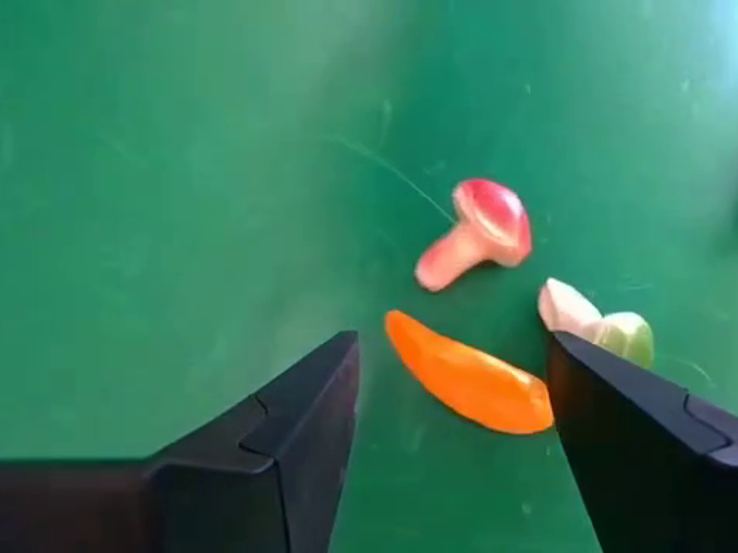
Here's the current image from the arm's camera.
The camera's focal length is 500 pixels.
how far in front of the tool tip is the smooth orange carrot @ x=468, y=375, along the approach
About 25 millimetres.
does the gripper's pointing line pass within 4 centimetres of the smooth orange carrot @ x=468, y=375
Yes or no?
yes
